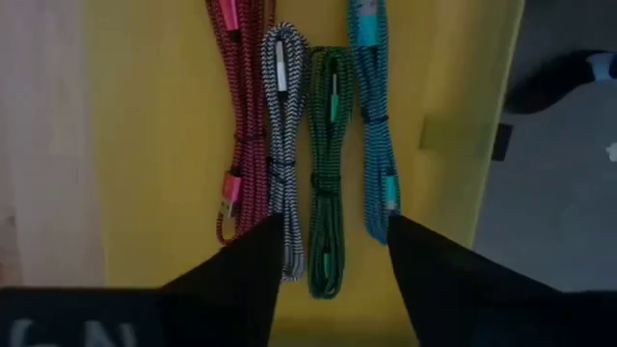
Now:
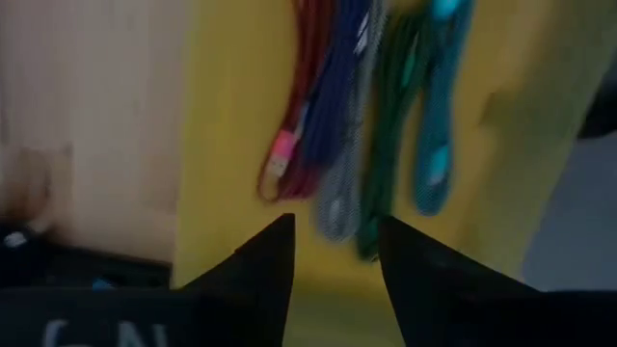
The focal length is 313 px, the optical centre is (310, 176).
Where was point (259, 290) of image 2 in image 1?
on the gripper
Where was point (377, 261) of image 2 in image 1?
[337, 292]
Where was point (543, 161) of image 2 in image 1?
[470, 178]
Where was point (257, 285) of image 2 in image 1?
on the gripper
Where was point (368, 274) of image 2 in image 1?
[331, 306]
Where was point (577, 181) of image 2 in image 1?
[527, 187]
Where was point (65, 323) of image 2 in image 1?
on the gripper
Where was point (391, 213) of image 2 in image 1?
[343, 242]
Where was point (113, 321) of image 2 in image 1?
on the gripper
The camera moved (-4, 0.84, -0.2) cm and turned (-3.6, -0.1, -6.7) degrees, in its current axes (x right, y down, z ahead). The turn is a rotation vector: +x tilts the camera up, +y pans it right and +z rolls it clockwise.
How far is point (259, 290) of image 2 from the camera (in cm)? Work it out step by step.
Match in image 1: it moves with the camera, so can't triangulate
Depth ≈ 5.9 cm
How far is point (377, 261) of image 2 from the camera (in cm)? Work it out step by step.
Match in image 1: (337, 292)
Lens distortion: small
Without the rotation = (337, 292) rotated by (3.6, 0.1, 6.7) degrees = (325, 272)
Disparity in x = 325 - 377 = -52 px
Pixels from centre = 325 - 310 = 15 px
Depth = (focal length × move right - pixels from centre × move ahead) / disparity = (313 × (-4) - 15 × (-0.2)) / (-52) = (-1252 - (-3)) / (-52) = -1249 / (-52) = 24.0 cm
